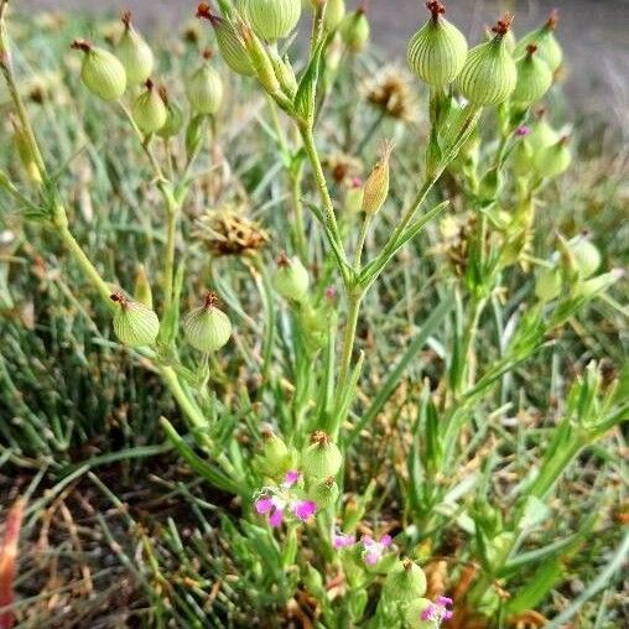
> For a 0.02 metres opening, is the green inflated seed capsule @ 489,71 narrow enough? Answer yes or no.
Yes.
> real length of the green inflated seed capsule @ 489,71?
0.015 metres.
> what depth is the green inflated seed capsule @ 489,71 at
0.224 metres.
